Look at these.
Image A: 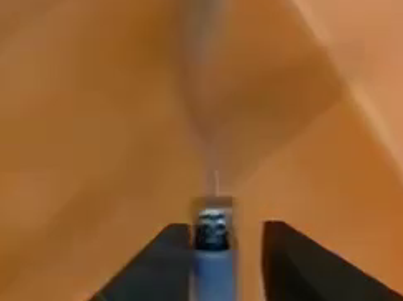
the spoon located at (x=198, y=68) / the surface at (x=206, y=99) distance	8 millimetres
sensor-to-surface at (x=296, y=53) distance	129 millimetres
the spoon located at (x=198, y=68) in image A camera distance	124 millimetres
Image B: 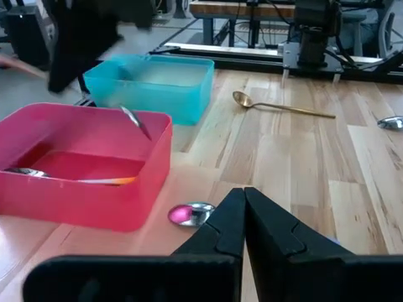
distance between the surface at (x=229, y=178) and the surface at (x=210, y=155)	50 millimetres
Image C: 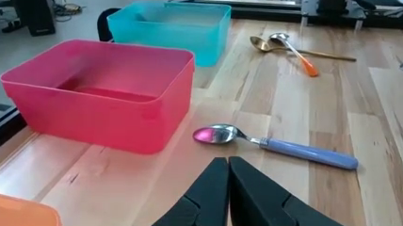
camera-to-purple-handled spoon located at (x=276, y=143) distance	309 millimetres
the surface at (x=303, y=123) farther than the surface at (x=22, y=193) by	81 millimetres
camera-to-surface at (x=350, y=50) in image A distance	131 millimetres
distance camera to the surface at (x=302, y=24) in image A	128 millimetres
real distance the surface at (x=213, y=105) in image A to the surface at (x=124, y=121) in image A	21 millimetres
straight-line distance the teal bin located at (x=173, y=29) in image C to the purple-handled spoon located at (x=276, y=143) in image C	252 millimetres
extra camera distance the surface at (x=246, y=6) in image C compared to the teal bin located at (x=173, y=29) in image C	264 millimetres
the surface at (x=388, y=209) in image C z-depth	248 millimetres
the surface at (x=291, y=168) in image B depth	334 millimetres
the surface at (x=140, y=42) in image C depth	496 millimetres
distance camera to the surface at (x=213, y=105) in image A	126 millimetres
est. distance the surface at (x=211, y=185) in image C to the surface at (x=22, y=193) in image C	255 millimetres
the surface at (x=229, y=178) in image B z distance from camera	325 millimetres
